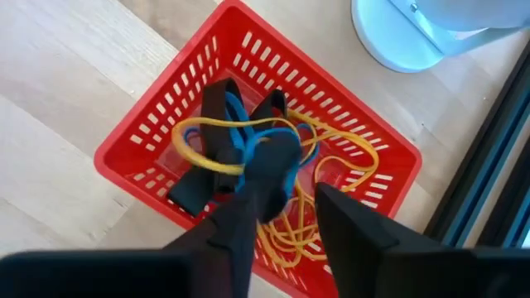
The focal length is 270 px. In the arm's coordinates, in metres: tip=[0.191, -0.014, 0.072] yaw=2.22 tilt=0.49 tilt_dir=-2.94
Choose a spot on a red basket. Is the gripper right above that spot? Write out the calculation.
Red basket: pixel (146, 136)
Going straight down, the gripper lands at: (276, 190)
Offset right in the picture ≈ -0.065 m
Offset up in the picture ≈ 0.028 m
Picture right, in the arm's axes = (cos(yaw), sin(yaw)) = (cos(2.22), sin(2.22)) = (-0.605, 0.797)
Picture up, in the arm's axes = (-sin(yaw), cos(yaw)) = (-0.797, -0.605)
Move = offset right * picture right + offset up * picture up = -0.065 * (-0.605, 0.797) + 0.028 * (-0.797, -0.605) = (0.017, -0.069) m
Goal = tip + move = (0.191, -0.014) + (0.017, -0.069) = (0.208, -0.083) m
Distance to move = sqrt(0.017^2 + (-0.069)^2) = 0.071 m
Lined up (within 0.02 m)? 0.071 >= 0.02, so no
